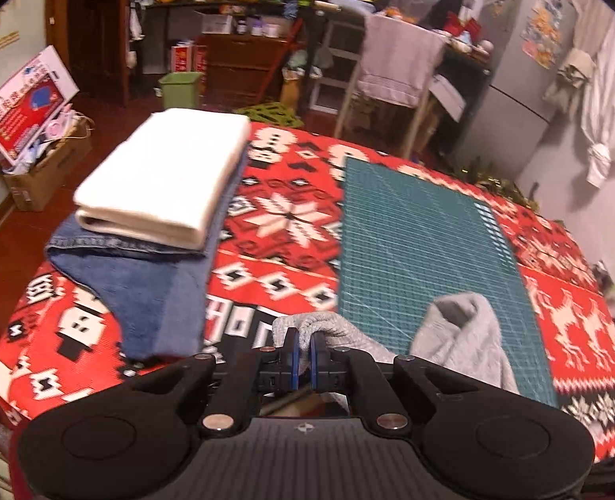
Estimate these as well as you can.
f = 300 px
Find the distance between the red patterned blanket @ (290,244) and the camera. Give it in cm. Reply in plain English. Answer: Looks like 32.4 cm.
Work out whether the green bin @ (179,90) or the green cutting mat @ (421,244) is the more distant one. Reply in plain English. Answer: The green bin sits farther back.
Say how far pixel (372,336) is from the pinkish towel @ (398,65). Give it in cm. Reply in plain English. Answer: Somewhere around 115.5 cm.
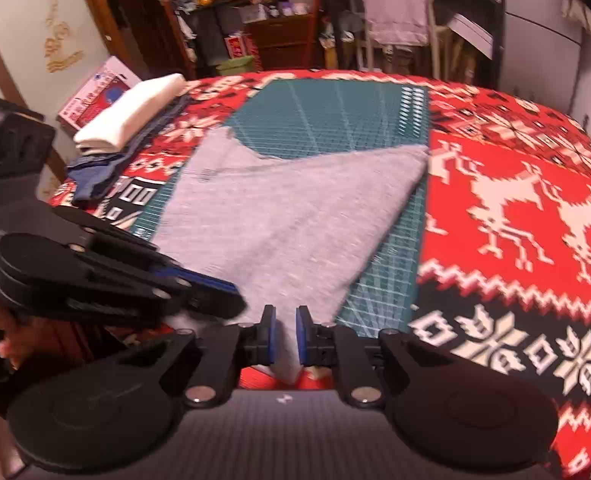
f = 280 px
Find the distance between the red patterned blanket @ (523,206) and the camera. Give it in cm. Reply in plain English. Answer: Looks like 21.7 cm.
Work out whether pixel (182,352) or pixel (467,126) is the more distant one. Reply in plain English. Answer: Pixel (467,126) sits farther back.
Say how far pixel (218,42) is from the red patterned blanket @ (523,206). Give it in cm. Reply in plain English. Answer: Somewhere around 270.3 cm.
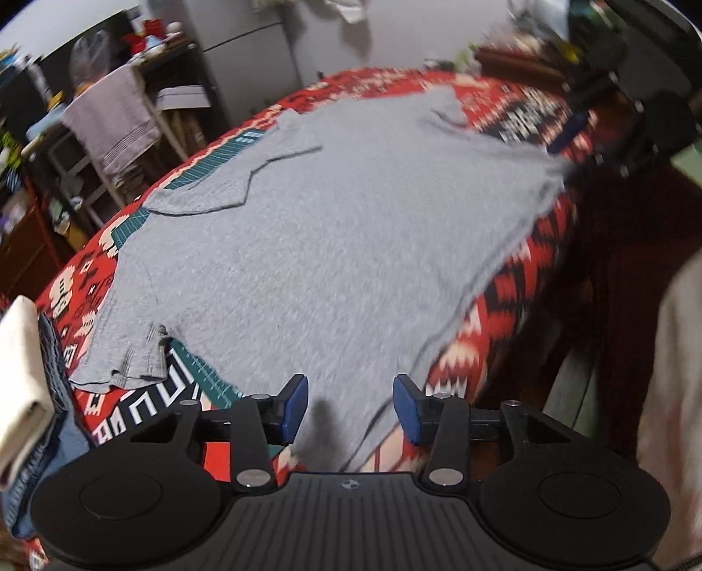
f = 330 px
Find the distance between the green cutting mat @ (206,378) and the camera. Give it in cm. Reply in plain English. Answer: Looks like 22.1 cm.
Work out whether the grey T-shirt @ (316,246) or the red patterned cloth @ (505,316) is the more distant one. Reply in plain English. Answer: The grey T-shirt sits farther back.
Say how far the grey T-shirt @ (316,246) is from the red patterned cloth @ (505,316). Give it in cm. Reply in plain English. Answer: Somewhere around 16.1 cm.
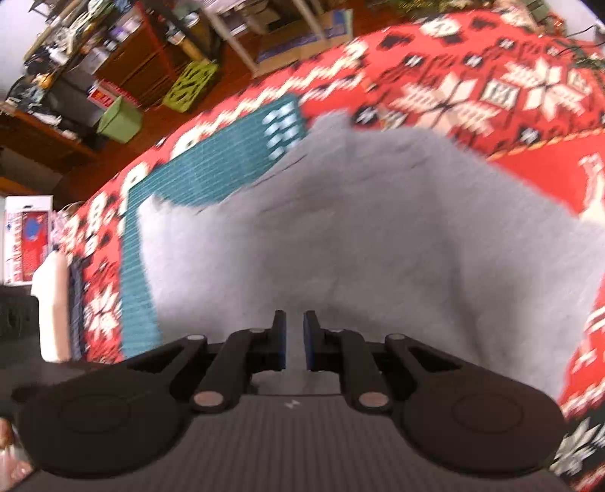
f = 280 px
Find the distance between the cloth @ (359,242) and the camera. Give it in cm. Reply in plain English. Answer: Looks like 20.3 cm.
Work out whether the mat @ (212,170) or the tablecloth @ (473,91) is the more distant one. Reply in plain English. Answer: The mat sits farther back.
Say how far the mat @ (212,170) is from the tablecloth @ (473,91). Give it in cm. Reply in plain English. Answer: Somewhere around 29.5 cm.
